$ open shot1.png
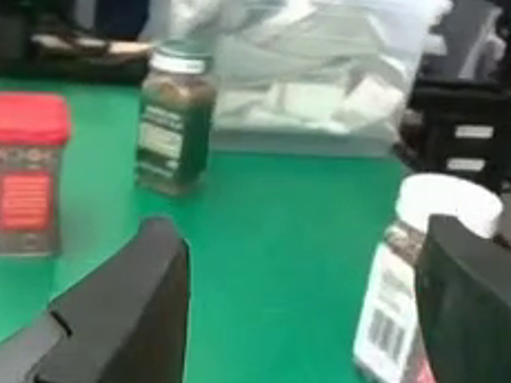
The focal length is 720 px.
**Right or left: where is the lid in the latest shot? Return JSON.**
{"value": "left"}

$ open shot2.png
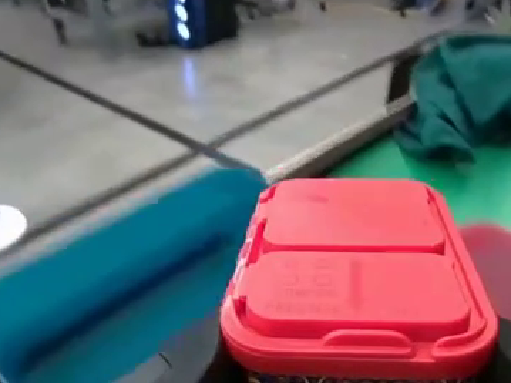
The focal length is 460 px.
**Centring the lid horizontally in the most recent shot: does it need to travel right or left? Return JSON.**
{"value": "left"}

